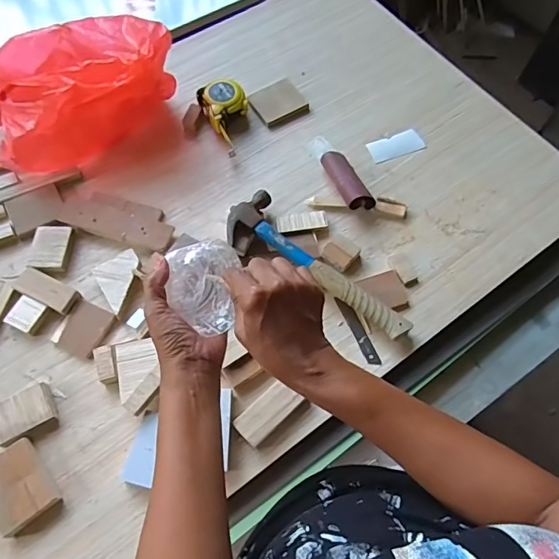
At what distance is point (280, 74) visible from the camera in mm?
785

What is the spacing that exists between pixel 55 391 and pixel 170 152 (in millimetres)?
389

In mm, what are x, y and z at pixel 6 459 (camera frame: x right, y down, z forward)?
(-301, 199, 503)

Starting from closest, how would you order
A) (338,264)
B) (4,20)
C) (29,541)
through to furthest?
(29,541) → (338,264) → (4,20)

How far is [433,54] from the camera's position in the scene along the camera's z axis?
30.81 inches

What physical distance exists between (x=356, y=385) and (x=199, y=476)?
142 mm

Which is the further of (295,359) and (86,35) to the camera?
(86,35)

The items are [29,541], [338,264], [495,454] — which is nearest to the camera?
[495,454]

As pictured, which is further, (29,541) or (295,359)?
(29,541)

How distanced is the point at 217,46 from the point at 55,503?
73.0 cm

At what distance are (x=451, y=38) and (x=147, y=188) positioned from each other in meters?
1.749

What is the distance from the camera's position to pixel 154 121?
2.388ft

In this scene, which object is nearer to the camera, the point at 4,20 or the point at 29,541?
the point at 29,541

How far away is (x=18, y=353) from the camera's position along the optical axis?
1.897 feet

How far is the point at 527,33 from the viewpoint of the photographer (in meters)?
1.728

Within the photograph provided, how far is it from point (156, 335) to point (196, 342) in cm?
3.5

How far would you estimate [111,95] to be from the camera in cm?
64.2

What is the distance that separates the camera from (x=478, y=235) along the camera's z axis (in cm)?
64.7

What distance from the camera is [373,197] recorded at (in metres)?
0.671

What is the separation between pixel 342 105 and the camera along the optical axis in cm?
75.1

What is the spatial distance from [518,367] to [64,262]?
645mm

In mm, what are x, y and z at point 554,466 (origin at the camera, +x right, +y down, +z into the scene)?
(792, 538, 1262)

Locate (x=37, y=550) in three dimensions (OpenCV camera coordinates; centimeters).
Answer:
(-25.5, 28.5, 47.6)
